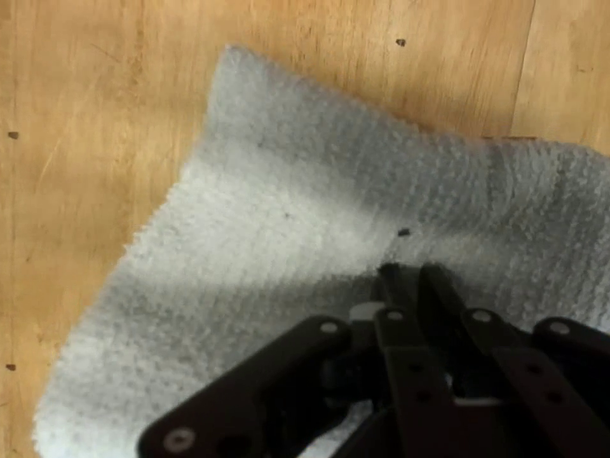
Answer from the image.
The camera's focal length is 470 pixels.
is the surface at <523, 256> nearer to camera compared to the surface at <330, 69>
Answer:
yes
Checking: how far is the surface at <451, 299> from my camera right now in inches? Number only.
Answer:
5.5
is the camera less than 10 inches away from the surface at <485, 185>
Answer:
yes
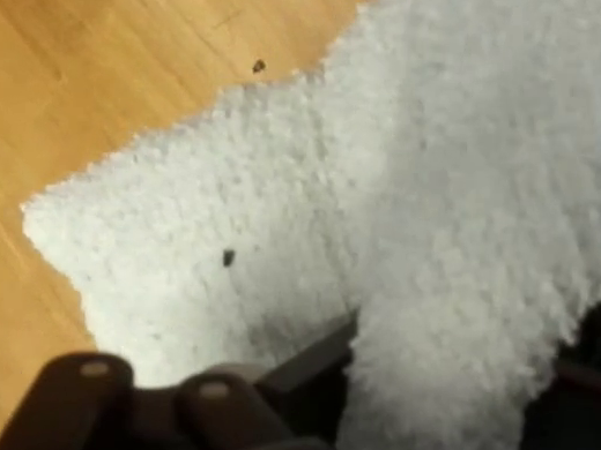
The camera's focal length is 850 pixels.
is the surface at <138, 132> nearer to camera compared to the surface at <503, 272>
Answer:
no
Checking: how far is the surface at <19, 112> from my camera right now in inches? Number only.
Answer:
15.6
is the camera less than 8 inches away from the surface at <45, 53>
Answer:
no
